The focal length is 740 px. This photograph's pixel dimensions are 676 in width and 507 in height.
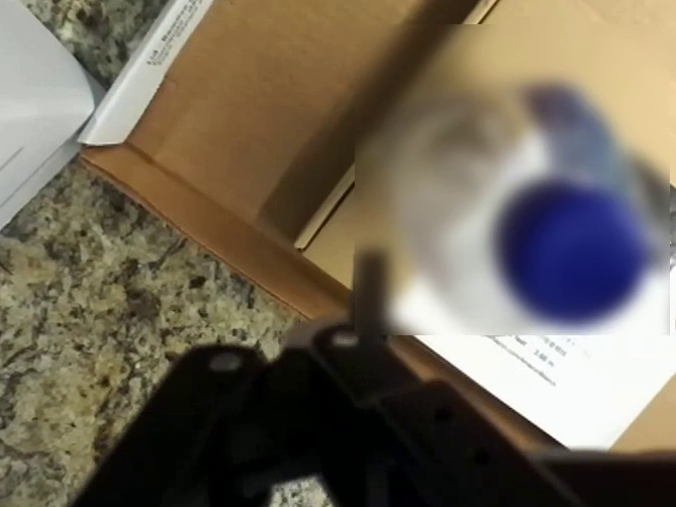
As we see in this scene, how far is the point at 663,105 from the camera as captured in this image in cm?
31.2

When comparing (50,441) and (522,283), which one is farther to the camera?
(50,441)

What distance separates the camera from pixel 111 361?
38.3 centimetres

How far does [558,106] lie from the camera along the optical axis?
189mm

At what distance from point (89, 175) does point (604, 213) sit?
277mm

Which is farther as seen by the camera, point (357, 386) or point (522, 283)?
point (522, 283)

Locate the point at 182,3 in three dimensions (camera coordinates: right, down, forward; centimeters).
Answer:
(-6.3, -10.3, 30.9)

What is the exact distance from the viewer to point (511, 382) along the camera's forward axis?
346mm

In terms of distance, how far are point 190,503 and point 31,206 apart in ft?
1.008

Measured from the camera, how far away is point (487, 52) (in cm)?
31.1

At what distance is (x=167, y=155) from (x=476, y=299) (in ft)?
0.708

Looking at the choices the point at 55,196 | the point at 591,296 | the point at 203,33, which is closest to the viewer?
the point at 591,296

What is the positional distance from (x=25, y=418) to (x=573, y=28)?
1.064 ft

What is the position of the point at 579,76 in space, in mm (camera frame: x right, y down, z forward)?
(105, -77, 311)

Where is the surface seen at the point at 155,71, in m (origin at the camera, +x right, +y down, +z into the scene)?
(-0.079, -0.080, 0.330)

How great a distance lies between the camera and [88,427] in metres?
0.393

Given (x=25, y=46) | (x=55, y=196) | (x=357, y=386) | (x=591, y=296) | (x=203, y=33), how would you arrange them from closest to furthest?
(x=357, y=386), (x=591, y=296), (x=25, y=46), (x=203, y=33), (x=55, y=196)

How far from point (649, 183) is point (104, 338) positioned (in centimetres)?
27.1

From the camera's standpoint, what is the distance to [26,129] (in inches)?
10.55

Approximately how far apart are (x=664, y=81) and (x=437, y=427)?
0.271 meters

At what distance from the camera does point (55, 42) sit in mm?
334

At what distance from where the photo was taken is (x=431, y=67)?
0.318 meters

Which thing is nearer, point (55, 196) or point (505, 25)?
point (505, 25)
